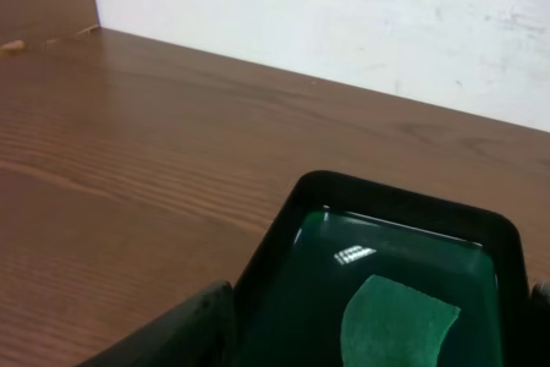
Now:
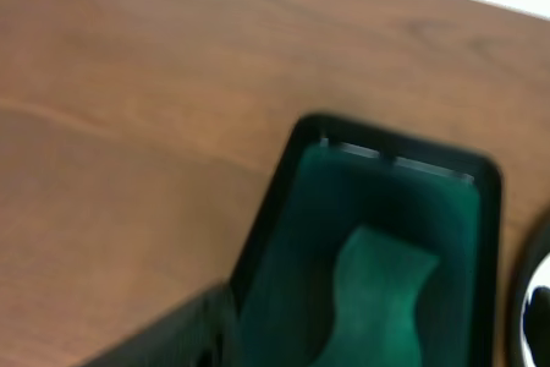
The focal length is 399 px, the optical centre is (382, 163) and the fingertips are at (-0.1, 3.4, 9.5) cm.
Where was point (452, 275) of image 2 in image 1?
[475, 342]
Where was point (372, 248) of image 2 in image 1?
[386, 293]
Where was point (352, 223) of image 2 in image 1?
[360, 278]
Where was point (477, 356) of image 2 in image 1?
out of view
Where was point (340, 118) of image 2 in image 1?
[342, 175]
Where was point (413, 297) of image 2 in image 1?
[436, 351]
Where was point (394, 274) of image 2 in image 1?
[413, 323]
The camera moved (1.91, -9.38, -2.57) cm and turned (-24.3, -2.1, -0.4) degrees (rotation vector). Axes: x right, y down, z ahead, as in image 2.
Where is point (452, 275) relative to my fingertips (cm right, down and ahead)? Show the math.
Same point in image 1: (475, 342)
Lens distortion: small
With the camera's turn undone = (475, 342) rotated by (24.3, 2.1, 0.4) degrees = (481, 163)
Parallax in y = 163 - 275 = -112 px
Pixels from centre = 163 - 163 = 0 px
Depth = (focal length * move down - pixels from centre * move ahead) / parallax = (399 * (-9.38) - 0 * (-2.57)) / (-112) = (-3742.62 - 0) / (-112) = -3742.62 / (-112) = 33.4 cm
Right of the camera = (x - centre x) * depth / focal length = (452 - 382) * 33.4 / 399 = 5.9 cm
Down from the camera = (y - centre y) * depth / focal length = (275 - 163) * 33.4 / 399 = 9.4 cm
Offset = (right, down, depth) - fingertips = (5.9, 9.4, 33.4) - (-0.1, 3.4, 9.5) = (6.0, 6.0, 23.9) cm
If I closed now, would that point be between the fingertips? no
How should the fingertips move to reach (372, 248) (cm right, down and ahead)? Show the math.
Same point in image 1: (386, 293)
Lens distortion: small
With the camera's turn undone = (386, 293) rotated by (24.3, 2.1, 0.4) degrees = (400, 119)
Parallax in y = 119 - 248 = -129 px
Pixels from centre = 119 - 163 = -44 px
Depth = (focal length * move down - pixels from centre * move ahead) / parallax = (399 * (-9.38) - (-44) * (-2.57)) / (-129) = (-3742.62 - 113.08) / (-129) = -3855.7 / (-129) = 29.9 cm
Right of the camera = (x - centre x) * depth / focal length = (372 - 382) * 29.9 / 399 = -0.7 cm
Down from the camera = (y - centre y) * depth / focal length = (248 - 163) * 29.9 / 399 = 6.4 cm
Offset = (right, down, depth) - fingertips = (-0.7, 6.4, 29.9) - (-0.1, 3.4, 9.5) = (-0.6, 3.0, 20.4) cm
If I closed now, would that point be between the fingertips? no
